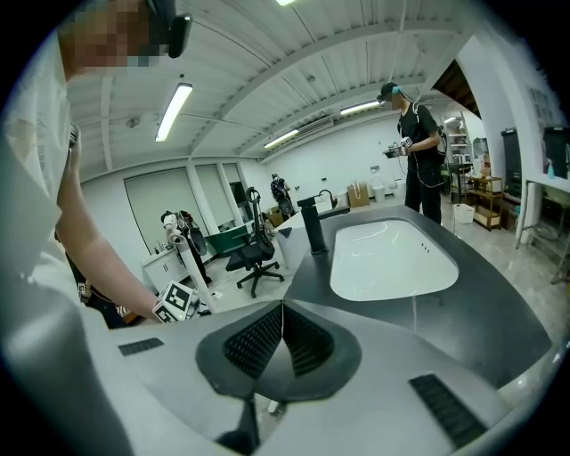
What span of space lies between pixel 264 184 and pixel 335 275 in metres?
5.13

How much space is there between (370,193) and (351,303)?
4530mm

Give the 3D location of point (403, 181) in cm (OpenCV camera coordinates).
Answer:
(335.6, -147.5, 296.5)

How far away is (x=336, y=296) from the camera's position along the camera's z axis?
24.7 centimetres

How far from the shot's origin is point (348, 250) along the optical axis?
1.328ft

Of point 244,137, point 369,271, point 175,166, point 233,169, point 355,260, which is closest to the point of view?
point 369,271

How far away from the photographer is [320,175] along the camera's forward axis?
4.34 meters

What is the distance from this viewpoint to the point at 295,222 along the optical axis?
1728 millimetres

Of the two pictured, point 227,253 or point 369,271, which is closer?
point 369,271

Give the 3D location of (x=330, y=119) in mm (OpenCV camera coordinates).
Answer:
(1273, -3208, 3045)

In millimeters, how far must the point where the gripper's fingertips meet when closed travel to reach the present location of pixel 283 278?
1609

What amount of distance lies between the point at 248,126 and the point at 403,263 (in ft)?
12.46

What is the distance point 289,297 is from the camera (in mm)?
283

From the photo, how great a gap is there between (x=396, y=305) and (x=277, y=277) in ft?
5.32

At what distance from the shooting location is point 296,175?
470.5 centimetres

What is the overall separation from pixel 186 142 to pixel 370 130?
4.95m

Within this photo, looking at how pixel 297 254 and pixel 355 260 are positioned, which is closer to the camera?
pixel 355 260

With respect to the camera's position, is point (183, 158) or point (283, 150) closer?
point (183, 158)

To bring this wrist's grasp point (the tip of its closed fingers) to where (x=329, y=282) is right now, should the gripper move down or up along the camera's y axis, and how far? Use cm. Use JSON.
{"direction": "down", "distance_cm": 6.1}

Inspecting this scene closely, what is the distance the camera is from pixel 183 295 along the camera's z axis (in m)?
0.25

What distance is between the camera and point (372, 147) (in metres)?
3.27

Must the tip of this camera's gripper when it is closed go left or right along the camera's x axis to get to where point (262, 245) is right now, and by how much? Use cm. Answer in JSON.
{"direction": "left", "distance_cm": 24.9}

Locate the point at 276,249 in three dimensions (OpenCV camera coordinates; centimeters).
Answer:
(-17.7, 32.1, 253.8)

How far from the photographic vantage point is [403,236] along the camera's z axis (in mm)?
368

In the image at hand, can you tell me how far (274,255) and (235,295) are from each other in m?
0.97

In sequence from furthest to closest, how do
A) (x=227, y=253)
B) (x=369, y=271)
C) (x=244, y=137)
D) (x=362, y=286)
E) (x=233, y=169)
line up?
(x=233, y=169) > (x=244, y=137) > (x=227, y=253) > (x=369, y=271) > (x=362, y=286)

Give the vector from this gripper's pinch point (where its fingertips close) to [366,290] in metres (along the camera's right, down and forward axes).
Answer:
(0.170, 0.064, 0.130)
